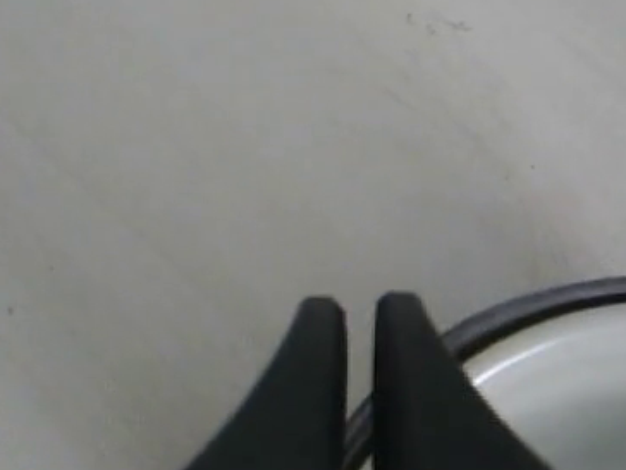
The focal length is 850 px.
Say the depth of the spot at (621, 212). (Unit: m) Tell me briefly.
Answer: About 0.229 m.
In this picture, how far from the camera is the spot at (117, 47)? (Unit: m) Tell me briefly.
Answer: Close to 0.246 m.
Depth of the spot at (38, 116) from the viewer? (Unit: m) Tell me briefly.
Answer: Close to 0.243 m.
